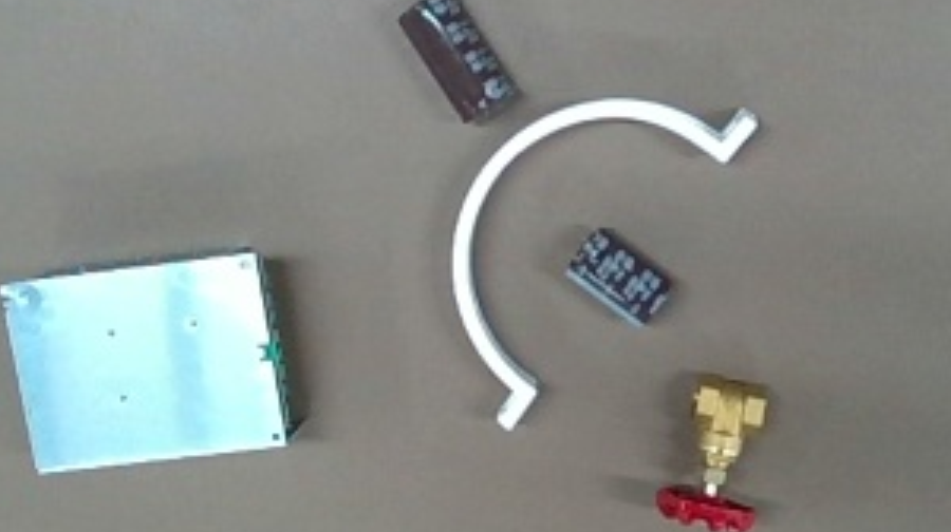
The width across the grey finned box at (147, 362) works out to 13.0 cm.
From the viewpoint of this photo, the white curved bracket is 60.7 cm away.
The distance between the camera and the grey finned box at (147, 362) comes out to 60.4 cm.
